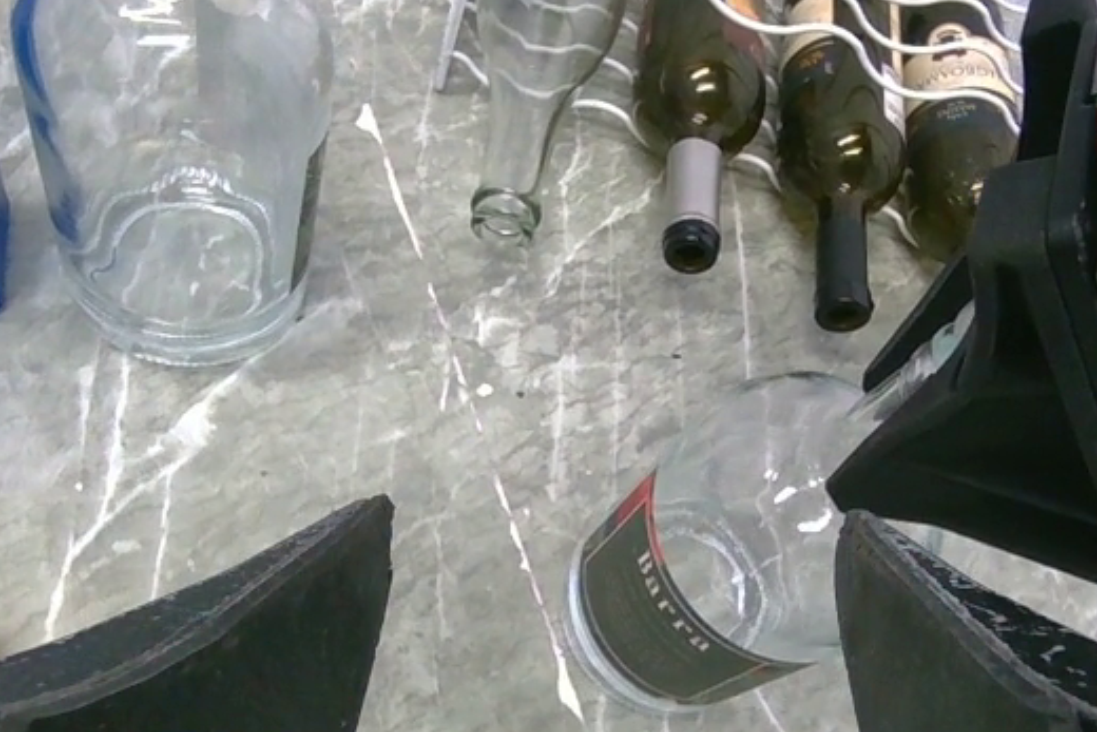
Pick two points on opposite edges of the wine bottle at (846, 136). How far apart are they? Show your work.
Physical size ≈ 6.8 cm
Opposite edges: (779, 136), (901, 136)
Apparent size = 901 - 779 = 122 px
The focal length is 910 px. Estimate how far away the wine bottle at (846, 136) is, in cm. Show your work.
Distance = focal length × physical size / apparent size = 910 × 6.8 / 122 = 50.7 cm
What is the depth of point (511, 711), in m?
0.359
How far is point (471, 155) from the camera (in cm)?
48.3
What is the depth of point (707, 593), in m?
0.279
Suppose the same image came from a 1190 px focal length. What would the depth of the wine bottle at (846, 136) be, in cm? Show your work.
Distance = focal length × physical size / apparent size = 1190 × 6.8 / 122 = 66.3 cm
